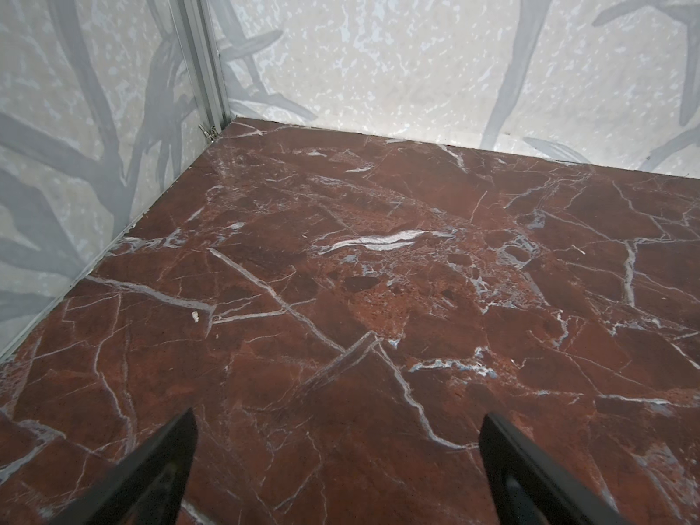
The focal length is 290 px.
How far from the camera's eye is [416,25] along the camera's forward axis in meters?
0.342

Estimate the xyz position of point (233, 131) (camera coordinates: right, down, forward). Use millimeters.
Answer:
(-152, -160, 374)

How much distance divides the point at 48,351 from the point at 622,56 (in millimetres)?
580

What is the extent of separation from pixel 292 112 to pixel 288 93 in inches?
0.93

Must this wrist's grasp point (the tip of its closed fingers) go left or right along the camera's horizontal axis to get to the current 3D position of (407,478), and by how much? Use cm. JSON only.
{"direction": "right", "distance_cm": 3.4}

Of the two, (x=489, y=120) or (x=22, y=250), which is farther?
(x=489, y=120)

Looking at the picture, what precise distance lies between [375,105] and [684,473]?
415 mm

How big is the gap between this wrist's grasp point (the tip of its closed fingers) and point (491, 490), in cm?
4.9

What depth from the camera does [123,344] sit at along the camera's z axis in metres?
0.184

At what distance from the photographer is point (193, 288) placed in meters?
0.216

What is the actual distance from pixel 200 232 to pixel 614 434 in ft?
1.040

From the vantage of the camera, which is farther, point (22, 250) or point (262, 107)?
point (262, 107)

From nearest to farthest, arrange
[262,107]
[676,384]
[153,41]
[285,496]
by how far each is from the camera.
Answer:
[285,496], [676,384], [153,41], [262,107]

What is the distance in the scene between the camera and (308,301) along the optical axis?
0.710ft

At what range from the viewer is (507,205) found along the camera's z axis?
1.014 ft

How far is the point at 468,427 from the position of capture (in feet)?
0.559

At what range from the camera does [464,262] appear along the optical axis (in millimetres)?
253

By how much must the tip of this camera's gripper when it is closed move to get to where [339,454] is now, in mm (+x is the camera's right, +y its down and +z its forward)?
(-2, 45, 61)

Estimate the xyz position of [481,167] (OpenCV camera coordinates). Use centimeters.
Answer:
(15.3, -10.4, 35.3)

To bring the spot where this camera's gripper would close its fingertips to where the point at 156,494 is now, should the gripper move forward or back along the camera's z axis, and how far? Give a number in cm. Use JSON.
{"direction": "back", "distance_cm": 1.7}

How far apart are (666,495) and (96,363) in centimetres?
32.4

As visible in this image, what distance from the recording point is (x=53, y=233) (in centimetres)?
24.6

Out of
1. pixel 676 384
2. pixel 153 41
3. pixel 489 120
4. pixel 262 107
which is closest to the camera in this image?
pixel 676 384

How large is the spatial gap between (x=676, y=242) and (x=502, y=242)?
0.168m

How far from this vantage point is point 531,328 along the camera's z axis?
216 mm

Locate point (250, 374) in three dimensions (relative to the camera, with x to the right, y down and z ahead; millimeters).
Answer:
(-62, 65, 179)

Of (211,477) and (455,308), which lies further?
(455,308)
